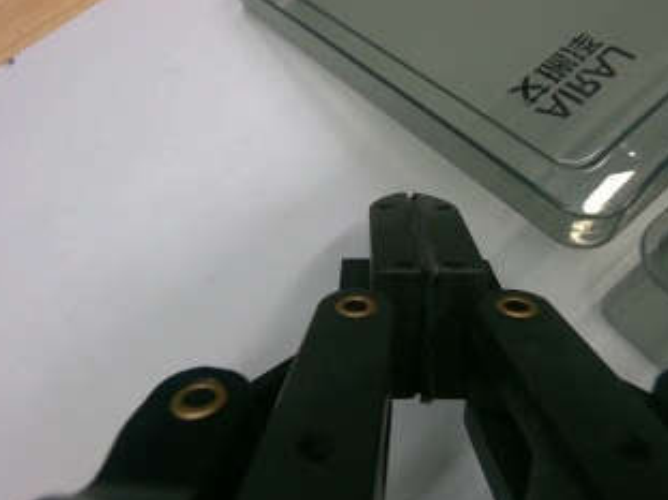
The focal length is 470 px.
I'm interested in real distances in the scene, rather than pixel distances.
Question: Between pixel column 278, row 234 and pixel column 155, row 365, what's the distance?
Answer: 1.6 inches.

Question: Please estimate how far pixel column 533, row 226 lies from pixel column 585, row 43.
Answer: 1.8 inches.

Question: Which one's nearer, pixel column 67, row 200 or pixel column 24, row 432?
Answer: Pixel column 24, row 432.

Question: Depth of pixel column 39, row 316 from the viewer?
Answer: 4.8 inches.

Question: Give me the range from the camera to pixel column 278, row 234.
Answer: 4.7 inches.

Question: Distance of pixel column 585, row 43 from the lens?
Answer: 4.2 inches.

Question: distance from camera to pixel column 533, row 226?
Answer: 4.3 inches.

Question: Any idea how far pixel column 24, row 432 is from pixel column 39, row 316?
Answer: 1.1 inches.

